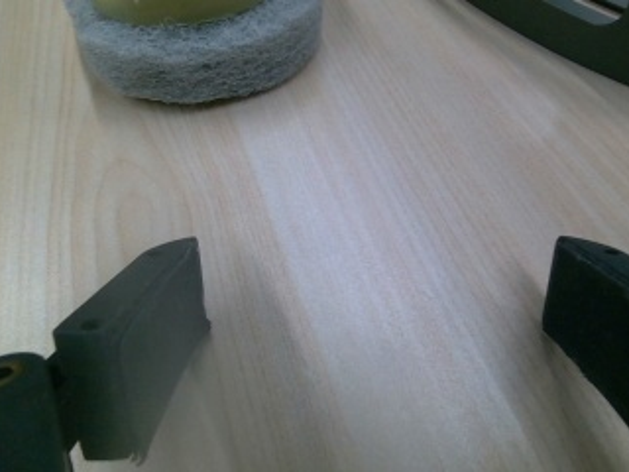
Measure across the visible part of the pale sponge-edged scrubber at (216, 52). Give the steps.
Physical span: about 6.9 cm
Edge pixels: (81, 52), (313, 52)
Span in the image = 313 - 81 = 232 px
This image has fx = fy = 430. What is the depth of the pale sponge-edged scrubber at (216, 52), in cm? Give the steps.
Depth = focal length * physical span / span in the image = 430 * 6.9 / 232 = 12.8 cm
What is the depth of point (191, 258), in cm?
8.2
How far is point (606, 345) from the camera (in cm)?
7.2
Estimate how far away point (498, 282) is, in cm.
10.7
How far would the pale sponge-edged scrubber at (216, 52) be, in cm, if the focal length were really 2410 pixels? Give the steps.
Depth = focal length * physical span / span in the image = 2410 * 6.9 / 232 = 71.7 cm
